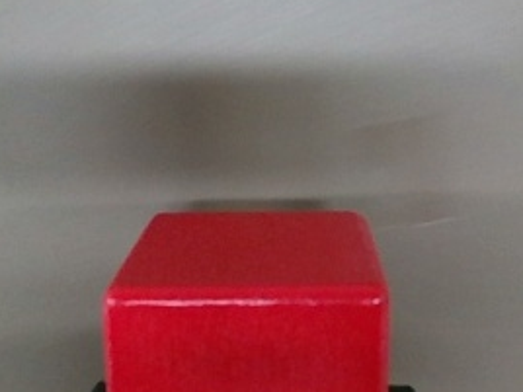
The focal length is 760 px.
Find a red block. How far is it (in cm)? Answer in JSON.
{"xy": [244, 316], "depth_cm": 13.4}
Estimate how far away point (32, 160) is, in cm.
19.6
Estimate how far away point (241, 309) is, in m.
0.134
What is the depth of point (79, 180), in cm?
19.8
